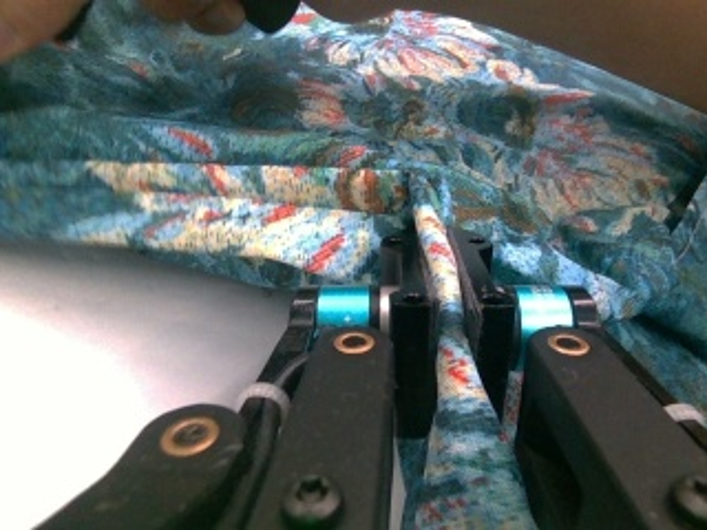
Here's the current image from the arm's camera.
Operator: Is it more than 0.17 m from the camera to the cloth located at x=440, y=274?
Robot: No
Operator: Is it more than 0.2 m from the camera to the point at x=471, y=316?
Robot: No
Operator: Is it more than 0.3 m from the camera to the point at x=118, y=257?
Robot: No
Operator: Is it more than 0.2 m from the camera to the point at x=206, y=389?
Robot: No
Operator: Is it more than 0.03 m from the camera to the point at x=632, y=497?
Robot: Yes
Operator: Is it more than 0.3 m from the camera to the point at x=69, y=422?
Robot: No
